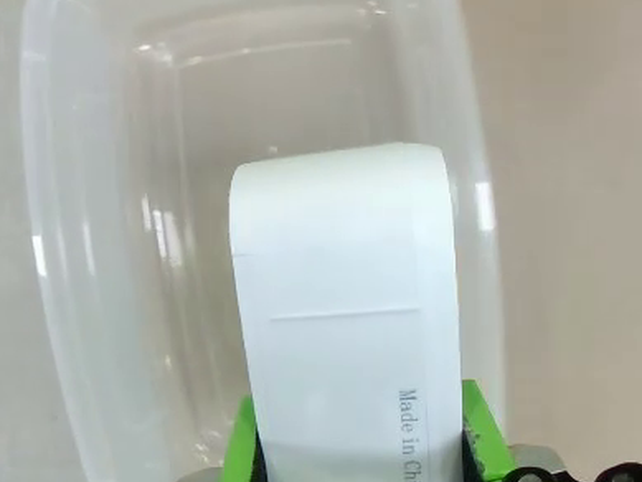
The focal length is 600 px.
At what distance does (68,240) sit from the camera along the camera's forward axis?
0.944 feet

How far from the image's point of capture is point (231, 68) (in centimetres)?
35.5

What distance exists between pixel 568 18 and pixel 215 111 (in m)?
0.228

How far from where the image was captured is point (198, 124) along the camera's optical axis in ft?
1.182

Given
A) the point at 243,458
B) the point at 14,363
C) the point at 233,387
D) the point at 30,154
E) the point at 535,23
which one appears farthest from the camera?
the point at 14,363

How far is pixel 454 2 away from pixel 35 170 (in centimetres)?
21.4

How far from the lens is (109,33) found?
32.1 cm

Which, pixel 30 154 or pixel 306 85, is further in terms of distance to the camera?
pixel 306 85

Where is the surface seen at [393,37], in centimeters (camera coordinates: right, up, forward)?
(4.3, 12.3, 34.5)

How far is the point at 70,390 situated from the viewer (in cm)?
28.1

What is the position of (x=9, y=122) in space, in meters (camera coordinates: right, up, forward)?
(-0.719, 0.274, 1.235)

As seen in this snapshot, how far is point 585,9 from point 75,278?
0.339m

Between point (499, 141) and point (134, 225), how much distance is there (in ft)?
0.747

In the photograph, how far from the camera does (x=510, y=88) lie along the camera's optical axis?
343 millimetres

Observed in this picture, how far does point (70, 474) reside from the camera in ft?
4.388

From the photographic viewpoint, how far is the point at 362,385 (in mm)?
125

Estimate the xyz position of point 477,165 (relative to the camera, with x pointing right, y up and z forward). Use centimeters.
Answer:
(7.1, 3.4, 26.2)

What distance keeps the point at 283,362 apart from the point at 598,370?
0.999 feet

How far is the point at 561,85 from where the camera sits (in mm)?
340

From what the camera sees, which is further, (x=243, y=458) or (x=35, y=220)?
(x=35, y=220)

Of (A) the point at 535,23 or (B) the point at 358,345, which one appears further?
(A) the point at 535,23

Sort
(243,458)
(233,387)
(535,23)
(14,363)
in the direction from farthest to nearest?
(14,363) > (233,387) > (535,23) > (243,458)

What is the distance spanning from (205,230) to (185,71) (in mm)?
100
